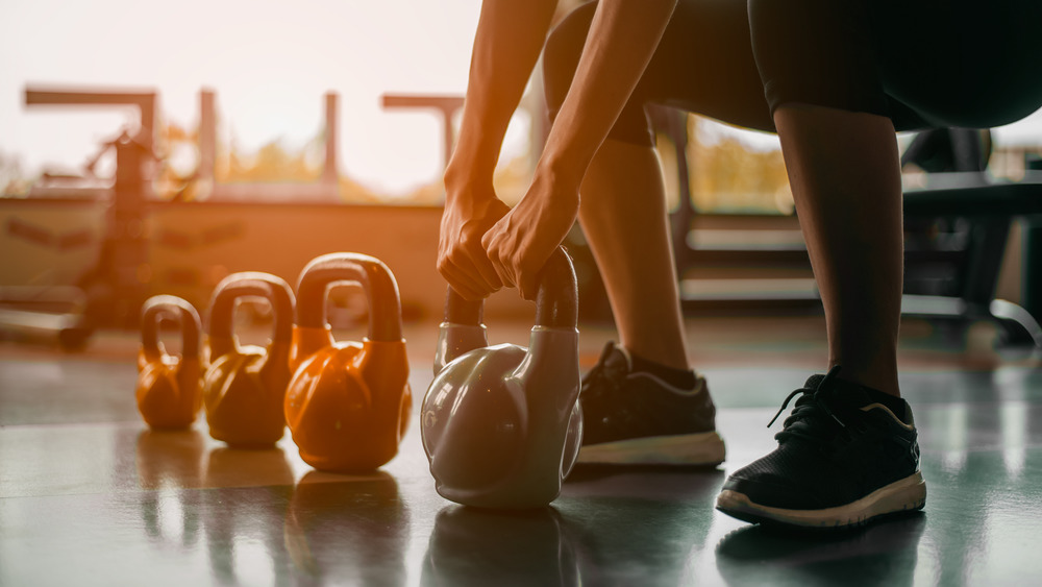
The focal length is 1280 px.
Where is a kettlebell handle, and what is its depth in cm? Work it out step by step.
Position in the image: (546, 297)
Endpoints: (445, 315), (577, 288)
Apparent size = √((577 − 445)² + (315 − 288)²) = 135 px
Physical size ≈ 14.2 cm
Distance from the camera = focal length × physical size ÷ apparent size = 1280 × 14.2 ÷ 135 = 134.6 cm
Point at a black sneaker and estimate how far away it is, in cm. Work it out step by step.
Position in the image: (832, 463)
Endpoints: (717, 500), (915, 434)
Apparent size = √((915 − 717)² + (500 − 434)²) = 209 px
Physical size ≈ 22.3 cm
Distance from the camera = focal length × physical size ÷ apparent size = 1280 × 22.3 ÷ 209 = 136.6 cm
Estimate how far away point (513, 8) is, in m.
1.517
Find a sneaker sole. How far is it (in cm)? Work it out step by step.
Position in the image: (837, 515)
Endpoints: (718, 509), (924, 498)
Apparent size = √((924 − 718)² + (509 − 498)²) = 206 px
Physical size ≈ 21.6 cm
Distance from the camera = focal length × physical size ÷ apparent size = 1280 × 21.6 ÷ 206 = 134.2 cm
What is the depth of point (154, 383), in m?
1.939
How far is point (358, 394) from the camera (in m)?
1.562
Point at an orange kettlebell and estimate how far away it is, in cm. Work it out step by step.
Position in the image: (348, 373)
Endpoints: (348, 252), (348, 471)
Apparent size = 471 − 252 = 219 px
Physical size ≈ 27.1 cm
Distance from the camera = focal length × physical size ÷ apparent size = 1280 × 27.1 ÷ 219 = 158.4 cm
